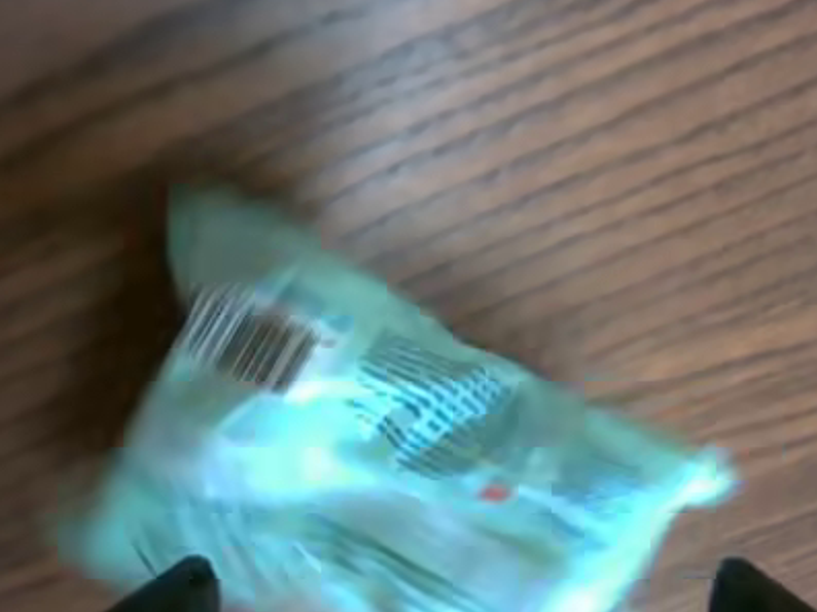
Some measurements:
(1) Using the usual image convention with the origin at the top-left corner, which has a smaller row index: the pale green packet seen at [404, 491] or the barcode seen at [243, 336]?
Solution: the barcode
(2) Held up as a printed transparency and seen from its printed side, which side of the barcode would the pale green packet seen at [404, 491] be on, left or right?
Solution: right
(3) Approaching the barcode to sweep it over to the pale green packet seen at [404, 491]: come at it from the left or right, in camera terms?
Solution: left
